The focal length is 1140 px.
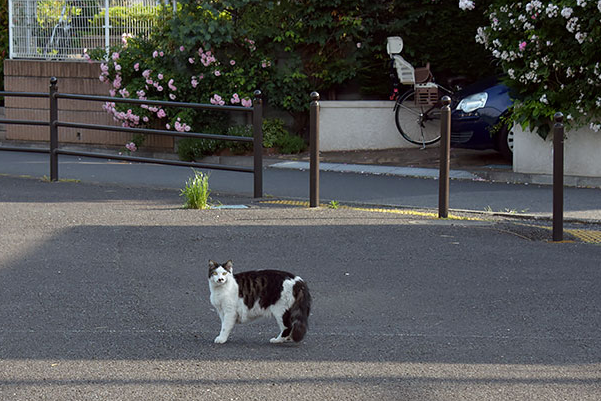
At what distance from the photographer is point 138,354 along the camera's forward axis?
243 inches

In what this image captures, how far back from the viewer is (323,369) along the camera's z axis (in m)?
5.92

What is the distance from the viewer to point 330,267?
892cm

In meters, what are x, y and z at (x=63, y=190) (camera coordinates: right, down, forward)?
(-2.80, -0.12, 13.42)

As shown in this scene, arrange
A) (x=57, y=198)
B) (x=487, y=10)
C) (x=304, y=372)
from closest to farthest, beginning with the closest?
1. (x=304, y=372)
2. (x=57, y=198)
3. (x=487, y=10)

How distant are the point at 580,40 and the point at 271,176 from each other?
453cm

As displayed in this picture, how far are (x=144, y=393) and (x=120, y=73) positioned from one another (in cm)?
1458

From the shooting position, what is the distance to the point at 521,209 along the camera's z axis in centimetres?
1246

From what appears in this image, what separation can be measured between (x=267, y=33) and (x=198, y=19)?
3.79 ft

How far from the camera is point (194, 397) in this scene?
5.39 metres

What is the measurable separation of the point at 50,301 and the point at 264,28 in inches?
462

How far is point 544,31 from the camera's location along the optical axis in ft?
48.7

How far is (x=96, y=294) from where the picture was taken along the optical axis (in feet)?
25.6

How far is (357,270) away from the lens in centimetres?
878

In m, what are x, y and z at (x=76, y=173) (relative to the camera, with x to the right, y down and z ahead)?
(-3.26, -0.39, 16.53)

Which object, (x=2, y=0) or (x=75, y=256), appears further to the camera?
(x=2, y=0)

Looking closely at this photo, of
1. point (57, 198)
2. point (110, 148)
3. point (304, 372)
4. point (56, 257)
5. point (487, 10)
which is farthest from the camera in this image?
point (110, 148)

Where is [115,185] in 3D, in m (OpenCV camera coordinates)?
(-2.27, -0.18, 13.97)

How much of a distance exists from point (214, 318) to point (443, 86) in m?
12.3

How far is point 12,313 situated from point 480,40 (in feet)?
33.9

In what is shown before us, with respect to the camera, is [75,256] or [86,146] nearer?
[75,256]

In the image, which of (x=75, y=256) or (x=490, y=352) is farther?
(x=75, y=256)

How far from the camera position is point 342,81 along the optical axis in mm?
19065
